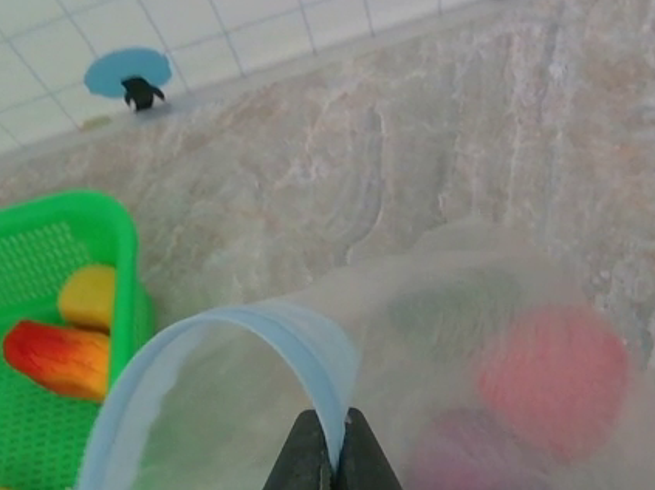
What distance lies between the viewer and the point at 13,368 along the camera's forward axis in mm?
488

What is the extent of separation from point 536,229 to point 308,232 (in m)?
0.17

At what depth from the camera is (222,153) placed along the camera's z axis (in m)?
0.55

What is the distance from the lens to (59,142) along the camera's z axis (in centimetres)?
64.3

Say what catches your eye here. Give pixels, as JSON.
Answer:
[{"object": "thin light-blue zipper strip", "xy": [316, 373]}]

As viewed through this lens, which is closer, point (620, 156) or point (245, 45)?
point (620, 156)

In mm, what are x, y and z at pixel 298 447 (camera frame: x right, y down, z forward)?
(-4, 26, 79)

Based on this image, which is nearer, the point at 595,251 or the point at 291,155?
the point at 595,251

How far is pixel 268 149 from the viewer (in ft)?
1.77

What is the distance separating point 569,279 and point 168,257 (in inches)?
12.32

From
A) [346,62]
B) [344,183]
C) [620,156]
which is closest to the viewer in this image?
[620,156]

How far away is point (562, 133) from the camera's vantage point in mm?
469

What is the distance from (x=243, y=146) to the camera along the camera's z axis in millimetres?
550

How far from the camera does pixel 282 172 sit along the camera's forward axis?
0.52 metres

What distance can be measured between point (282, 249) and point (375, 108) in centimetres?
15.4

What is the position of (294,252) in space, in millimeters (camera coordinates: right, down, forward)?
(-26, 6, 479)

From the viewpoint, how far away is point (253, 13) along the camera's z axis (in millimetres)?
567

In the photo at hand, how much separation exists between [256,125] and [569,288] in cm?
30.7
